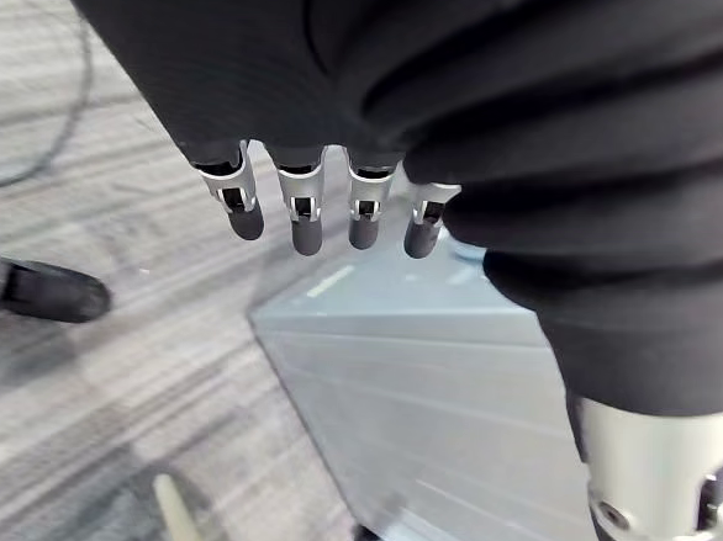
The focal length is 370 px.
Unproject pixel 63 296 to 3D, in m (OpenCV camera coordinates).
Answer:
(-0.374, 0.033, 0.479)

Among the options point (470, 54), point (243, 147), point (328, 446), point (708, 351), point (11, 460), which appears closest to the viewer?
point (470, 54)

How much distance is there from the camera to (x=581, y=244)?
86mm

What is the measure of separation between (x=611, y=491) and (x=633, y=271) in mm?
102

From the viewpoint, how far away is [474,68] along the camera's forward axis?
0.228ft

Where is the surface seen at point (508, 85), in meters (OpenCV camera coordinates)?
(0.028, -0.035, 0.070)

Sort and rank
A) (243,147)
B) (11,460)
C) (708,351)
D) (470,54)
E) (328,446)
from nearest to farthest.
1. (470,54)
2. (708,351)
3. (243,147)
4. (11,460)
5. (328,446)

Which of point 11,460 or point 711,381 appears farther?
point 11,460

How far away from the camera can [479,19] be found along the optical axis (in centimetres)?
6.5

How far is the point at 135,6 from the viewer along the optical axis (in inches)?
3.21

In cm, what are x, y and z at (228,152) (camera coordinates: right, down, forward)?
(-5.0, -4.4, 14.4)

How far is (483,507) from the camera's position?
431 mm

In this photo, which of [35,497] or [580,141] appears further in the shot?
[35,497]

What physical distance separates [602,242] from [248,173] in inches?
5.14

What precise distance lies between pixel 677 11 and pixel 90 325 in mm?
641

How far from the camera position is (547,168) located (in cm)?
7.9

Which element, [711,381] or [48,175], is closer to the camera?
[711,381]

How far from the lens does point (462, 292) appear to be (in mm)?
347

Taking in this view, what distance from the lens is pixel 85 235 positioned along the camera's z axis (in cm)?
53.1

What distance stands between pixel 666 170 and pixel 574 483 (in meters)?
0.354

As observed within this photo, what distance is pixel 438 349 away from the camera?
0.357 meters

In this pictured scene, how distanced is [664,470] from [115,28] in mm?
205

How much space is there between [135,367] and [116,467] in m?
0.135
